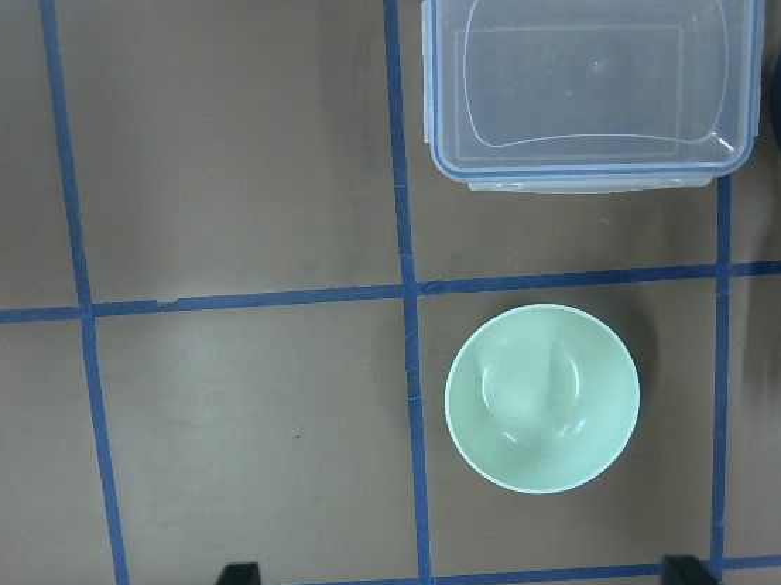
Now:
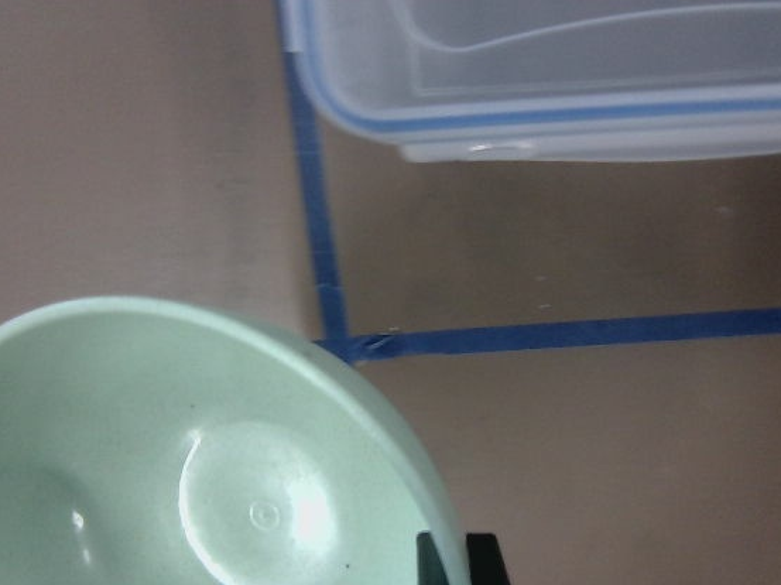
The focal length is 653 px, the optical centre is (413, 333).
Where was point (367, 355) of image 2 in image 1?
[424, 292]
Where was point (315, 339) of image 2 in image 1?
[397, 284]
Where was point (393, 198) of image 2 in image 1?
[442, 210]
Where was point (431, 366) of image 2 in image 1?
[458, 298]
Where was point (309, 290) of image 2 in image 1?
[396, 256]
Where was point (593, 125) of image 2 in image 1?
[547, 178]
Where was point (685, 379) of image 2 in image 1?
[586, 305]
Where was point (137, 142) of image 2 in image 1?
[309, 176]
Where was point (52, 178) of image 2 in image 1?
[259, 193]
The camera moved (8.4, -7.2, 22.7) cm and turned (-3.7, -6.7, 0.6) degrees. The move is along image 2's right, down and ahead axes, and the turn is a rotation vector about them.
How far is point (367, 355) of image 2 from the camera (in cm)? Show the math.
Match in image 1: (424, 292)
Lens distortion: small
Without the rotation = (424, 292) rotated by (3.7, 6.7, -0.6) degrees = (501, 248)
Disparity in x = 501 - 367 = 134 px
Pixels from centre = 501 - 413 = 88 px
Depth = (focal length × move right - pixels from centre × move ahead) / disparity = (653 × 8.4 - 88 × 22.7) / 134 = (5485.2 - 1997.6) / 134 = 3487.6 / 134 = 26.0 cm
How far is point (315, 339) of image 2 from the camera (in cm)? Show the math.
Match in image 1: (397, 284)
Lens distortion: small
Without the rotation = (397, 284) rotated by (3.7, 6.7, -0.6) degrees = (473, 241)
Disparity in x = 473 - 315 = 158 px
Pixels from centre = 473 - 413 = 60 px
Depth = (focal length × move right - pixels from centre × move ahead) / disparity = (653 × 8.4 - 60 × 22.7) / 158 = (5485.2 - 1362) / 158 = 4123.2 / 158 = 26.1 cm
